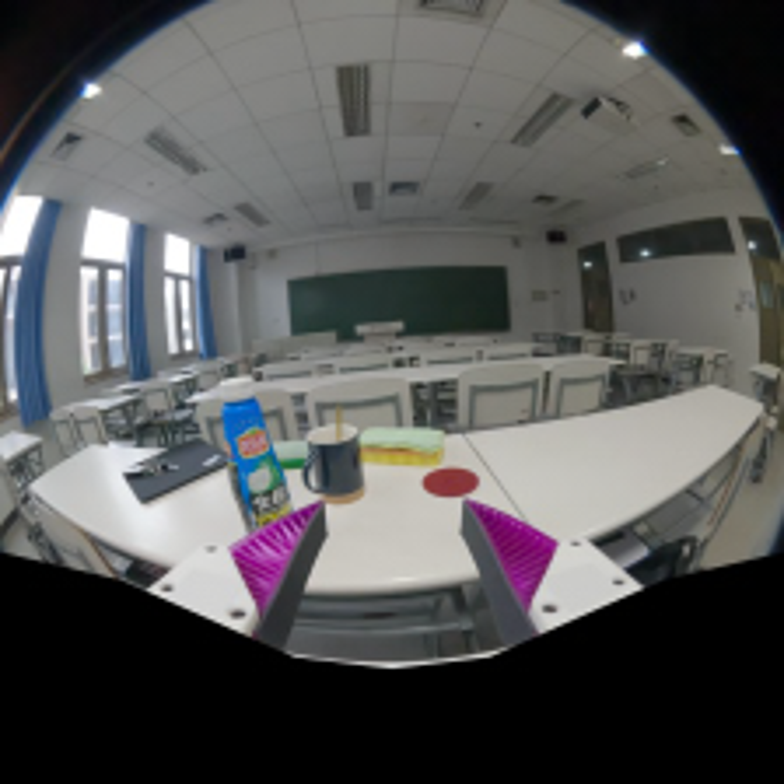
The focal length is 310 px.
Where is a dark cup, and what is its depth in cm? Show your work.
Location: (337, 460)
Opposite edges: (306, 462), (362, 462)
Span in pixels = 362 - 306 = 56 px
Actual span: about 7.8 cm
Depth = focal length * actual span / span in pixels = 310 * 7.8 / 56 = 43.2 cm
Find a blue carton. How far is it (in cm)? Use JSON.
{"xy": [250, 453], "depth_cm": 27.1}
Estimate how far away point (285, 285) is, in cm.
577.3
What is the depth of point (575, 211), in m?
4.405
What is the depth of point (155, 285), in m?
3.259
